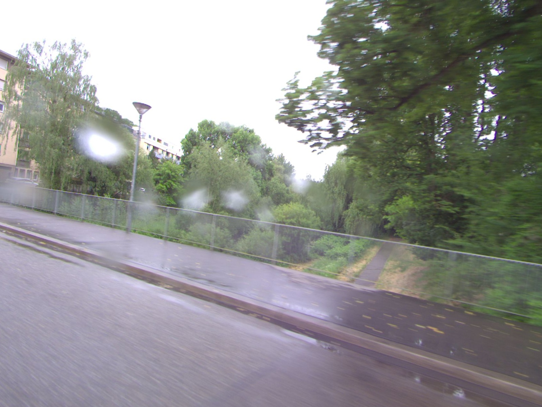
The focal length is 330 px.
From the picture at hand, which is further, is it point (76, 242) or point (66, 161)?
point (66, 161)

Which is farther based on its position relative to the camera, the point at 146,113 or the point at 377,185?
the point at 377,185

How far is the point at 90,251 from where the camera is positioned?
7496 mm

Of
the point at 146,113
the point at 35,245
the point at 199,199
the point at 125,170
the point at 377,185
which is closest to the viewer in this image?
the point at 35,245

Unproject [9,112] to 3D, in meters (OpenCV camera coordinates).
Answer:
(-32.83, -10.95, 43.03)

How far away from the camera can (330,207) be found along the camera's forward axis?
5447 centimetres

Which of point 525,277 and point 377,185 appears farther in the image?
point 377,185

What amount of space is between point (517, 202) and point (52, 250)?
11.1 meters

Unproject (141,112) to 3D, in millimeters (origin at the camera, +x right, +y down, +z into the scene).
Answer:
(-4606, -3114, 12085)

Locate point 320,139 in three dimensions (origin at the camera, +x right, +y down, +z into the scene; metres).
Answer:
(1.37, -1.67, 9.17)

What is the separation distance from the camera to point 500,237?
334 inches

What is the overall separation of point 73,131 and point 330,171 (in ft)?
119

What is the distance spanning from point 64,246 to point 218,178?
41290 millimetres

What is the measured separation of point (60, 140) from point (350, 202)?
44.3m

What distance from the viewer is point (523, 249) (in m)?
7.44

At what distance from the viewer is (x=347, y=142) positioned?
8.11 metres

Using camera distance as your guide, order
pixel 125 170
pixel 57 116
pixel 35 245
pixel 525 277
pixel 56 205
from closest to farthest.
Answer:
pixel 525 277 < pixel 35 245 < pixel 56 205 < pixel 57 116 < pixel 125 170

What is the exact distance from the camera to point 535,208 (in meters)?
7.54

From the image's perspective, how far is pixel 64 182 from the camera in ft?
127

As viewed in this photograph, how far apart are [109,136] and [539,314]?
5452cm

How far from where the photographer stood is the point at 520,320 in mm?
6620

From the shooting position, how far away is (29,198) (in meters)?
15.6

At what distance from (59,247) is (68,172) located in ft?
117
